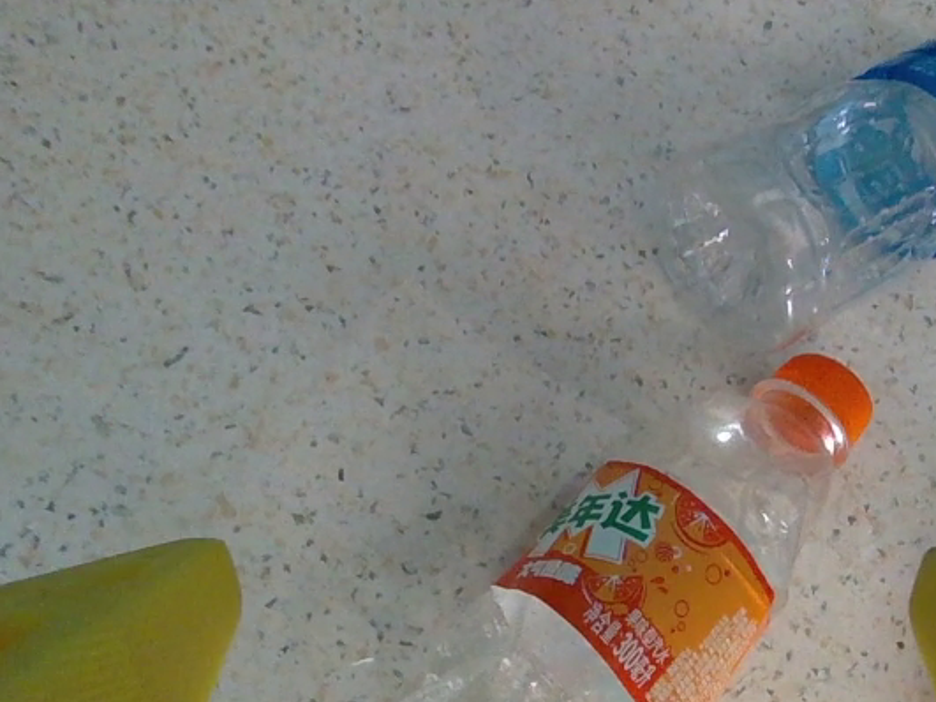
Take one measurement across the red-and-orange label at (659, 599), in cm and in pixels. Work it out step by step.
Actual span ≈ 5.1 cm
Opposite edges: (566, 509), (733, 671)
Span in the image = √((733 − 566)² + (671 − 509)²) = 233 px
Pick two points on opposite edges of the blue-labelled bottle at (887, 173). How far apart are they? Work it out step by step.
Actual span ≈ 5.8 cm
Opposite edges: (844, 83), (927, 258)
Span in the image = √((927 − 844)² + (258 − 83)²) = 194 px
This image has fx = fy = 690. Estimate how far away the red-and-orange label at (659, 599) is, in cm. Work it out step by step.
Depth = focal length × actual span / span in the image = 690 × 5.1 / 233 = 15.1 cm
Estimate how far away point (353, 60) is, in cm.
23.3
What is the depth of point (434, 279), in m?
0.215
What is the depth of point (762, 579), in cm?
15.4
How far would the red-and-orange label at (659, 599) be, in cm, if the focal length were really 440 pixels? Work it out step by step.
Depth = focal length × actual span / span in the image = 440 × 5.1 / 233 = 9.6 cm
